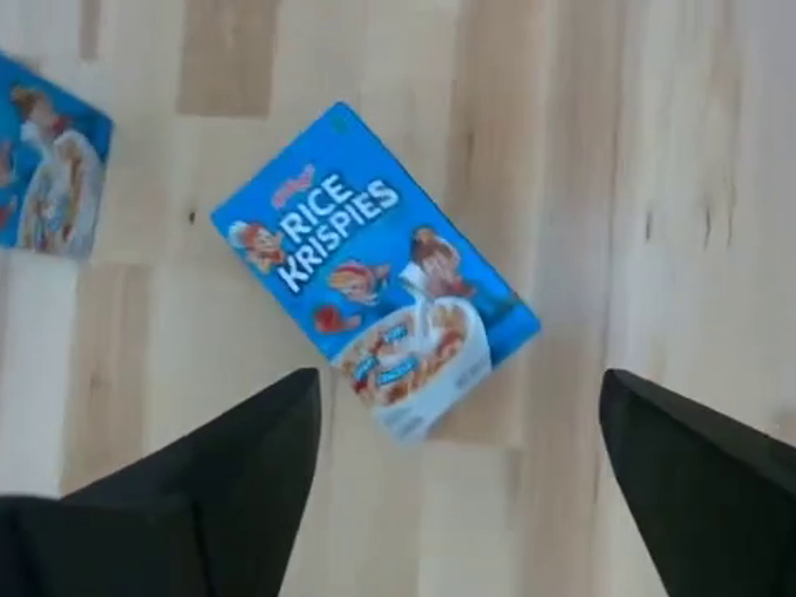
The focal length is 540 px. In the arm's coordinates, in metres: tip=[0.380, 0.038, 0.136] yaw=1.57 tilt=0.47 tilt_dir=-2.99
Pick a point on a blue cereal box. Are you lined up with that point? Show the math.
Blue cereal box: pixel (410, 312)
Spot straight below the gripper: (461, 376)
Gap right in the image ~ -0.019 m
Gap up in the image ~ 0.025 m
Image right, in the arm's axes = (cos(yaw), sin(yaw)) = (cos(1.57), sin(1.57)) = (0.001, 1.000)
Image up, in the arm's axes = (-sin(yaw), cos(yaw)) = (-1.000, 0.001)
Move = gap right * image right + gap up * image up = -0.019 * (0.001, 1.000) + 0.025 * (-1.000, 0.001) = (-0.025, -0.019) m
New position = tip + move = (0.380, 0.038) + (-0.025, -0.019) = (0.355, 0.019) m
Distance to move = sqrt((-0.025)**2 + (-0.019)**2) = 0.031 m
Lined up (within 0.02 m)? 0.031 >= 0.02, so no
